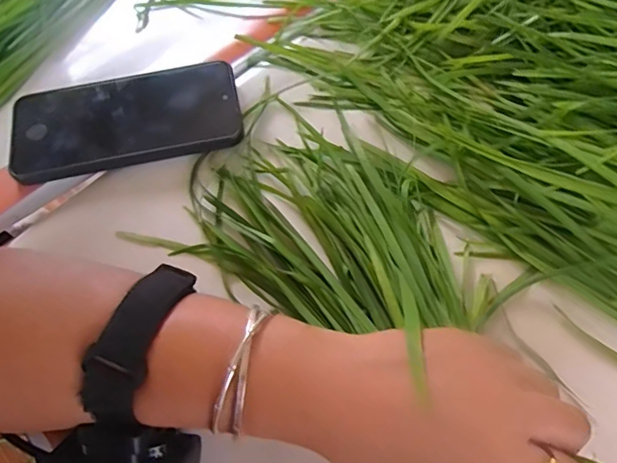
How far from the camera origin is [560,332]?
0.299m

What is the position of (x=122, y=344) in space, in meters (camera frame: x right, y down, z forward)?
(-0.084, 0.051, 0.225)

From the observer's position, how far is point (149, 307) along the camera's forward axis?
23.4cm

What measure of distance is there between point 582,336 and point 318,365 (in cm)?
17.3

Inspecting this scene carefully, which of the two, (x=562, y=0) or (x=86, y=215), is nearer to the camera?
(x=86, y=215)

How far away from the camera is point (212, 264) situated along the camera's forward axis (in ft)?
1.056

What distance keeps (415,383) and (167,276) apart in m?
0.129

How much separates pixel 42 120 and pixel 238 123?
0.144 metres

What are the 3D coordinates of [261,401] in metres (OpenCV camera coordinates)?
(-0.020, 0.073, 0.216)

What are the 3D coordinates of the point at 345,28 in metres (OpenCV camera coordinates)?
(0.030, -0.169, 0.421)

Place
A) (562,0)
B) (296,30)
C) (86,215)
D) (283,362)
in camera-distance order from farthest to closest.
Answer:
(296,30) → (562,0) → (86,215) → (283,362)

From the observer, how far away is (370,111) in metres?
0.382

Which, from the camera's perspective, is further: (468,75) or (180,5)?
(180,5)

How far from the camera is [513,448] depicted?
7.82 inches

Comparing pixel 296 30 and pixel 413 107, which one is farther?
pixel 296 30

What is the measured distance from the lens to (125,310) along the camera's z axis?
229mm

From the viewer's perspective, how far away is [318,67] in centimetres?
40.1

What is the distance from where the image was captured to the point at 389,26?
16.18 inches

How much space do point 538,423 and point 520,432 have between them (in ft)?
0.045

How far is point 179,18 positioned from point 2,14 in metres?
0.140

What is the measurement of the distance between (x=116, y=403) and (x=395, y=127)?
0.866 ft

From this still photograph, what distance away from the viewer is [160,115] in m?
0.364

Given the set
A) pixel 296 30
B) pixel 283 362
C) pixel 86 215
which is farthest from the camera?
pixel 296 30
